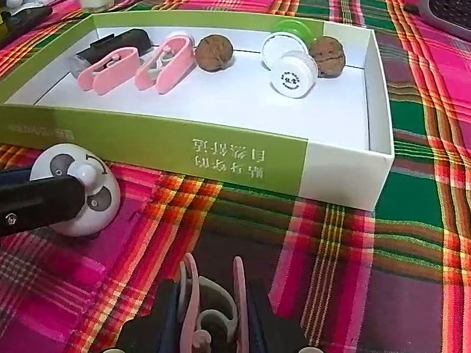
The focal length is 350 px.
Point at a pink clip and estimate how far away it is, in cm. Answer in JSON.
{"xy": [112, 71], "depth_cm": 23.2}
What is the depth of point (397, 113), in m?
0.201
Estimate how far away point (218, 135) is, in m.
0.149
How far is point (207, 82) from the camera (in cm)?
23.5
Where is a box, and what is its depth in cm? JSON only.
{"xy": [324, 145], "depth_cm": 13.4}
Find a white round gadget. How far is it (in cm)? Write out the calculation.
Location: (293, 78)
Edges: (278, 58), (310, 90)
Size in the image = √((310 − 278)² + (90 − 58)²) = 45 px
Physical size ≈ 2.7 cm
Depth = focal length × physical size ÷ size in the image = 350 × 2.7 ÷ 45 = 21.0 cm
